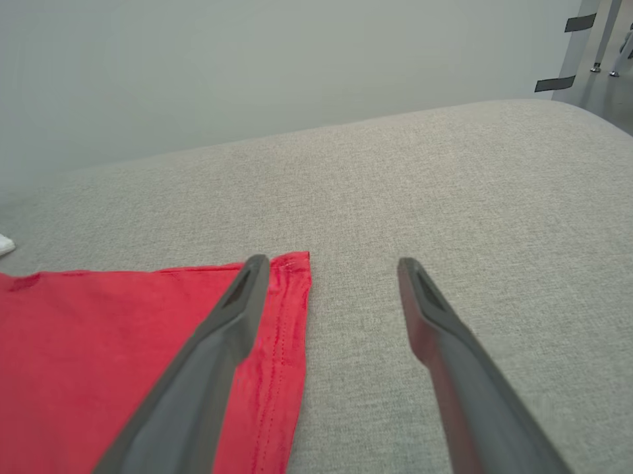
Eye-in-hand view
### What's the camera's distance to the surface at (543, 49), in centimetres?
51.1 centimetres or so.

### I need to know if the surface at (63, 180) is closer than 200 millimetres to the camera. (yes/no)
No.

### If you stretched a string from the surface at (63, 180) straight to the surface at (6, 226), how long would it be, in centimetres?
Around 9.2 centimetres.

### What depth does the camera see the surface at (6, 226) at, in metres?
I'd say 0.316 metres.

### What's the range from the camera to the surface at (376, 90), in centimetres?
The surface at (376, 90) sits about 55.7 centimetres away.

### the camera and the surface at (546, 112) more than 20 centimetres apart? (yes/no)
Yes.

